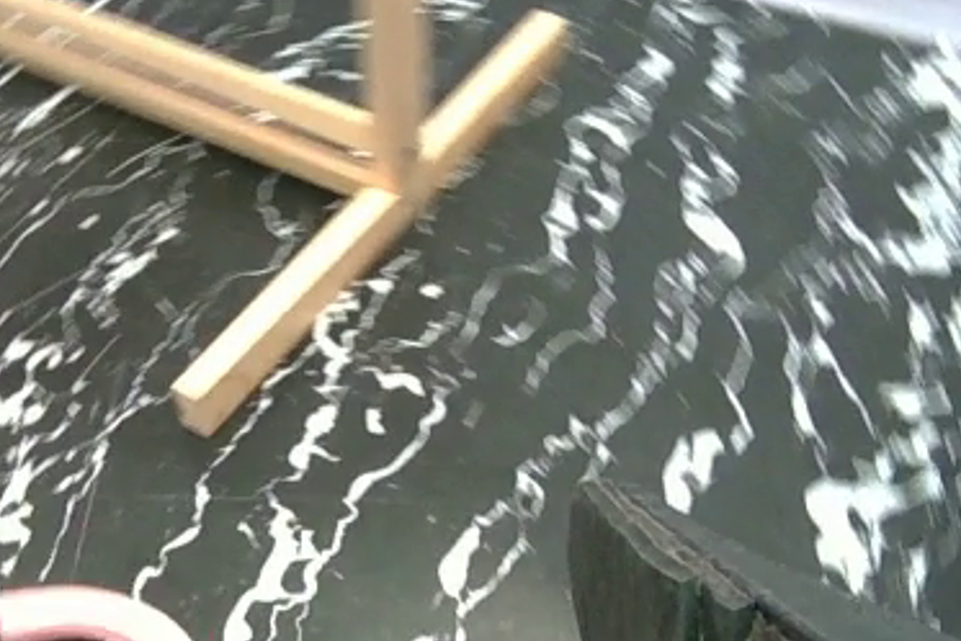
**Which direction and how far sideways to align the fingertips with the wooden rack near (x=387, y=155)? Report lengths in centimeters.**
3.3 centimeters right

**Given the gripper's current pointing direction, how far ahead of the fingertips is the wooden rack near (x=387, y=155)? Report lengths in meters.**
0.241 meters

